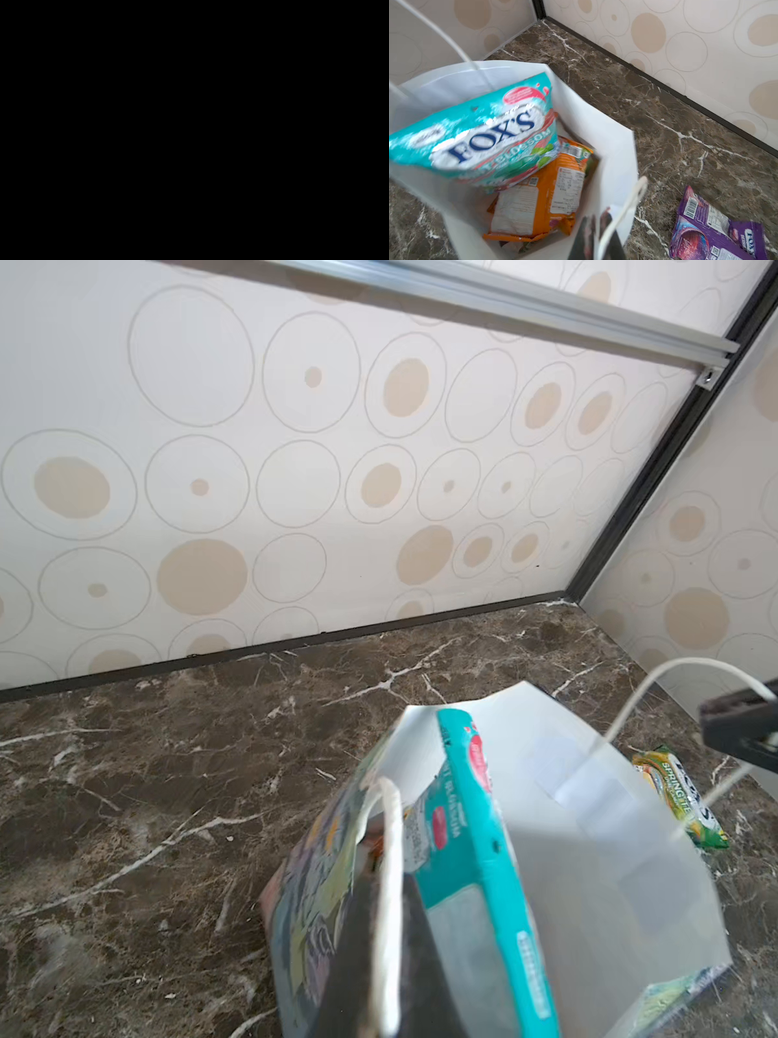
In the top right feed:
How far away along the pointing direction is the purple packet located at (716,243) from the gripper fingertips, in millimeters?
135
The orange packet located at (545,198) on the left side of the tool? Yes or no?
Yes
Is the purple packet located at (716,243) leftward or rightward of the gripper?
right
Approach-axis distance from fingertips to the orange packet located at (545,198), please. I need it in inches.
2.8
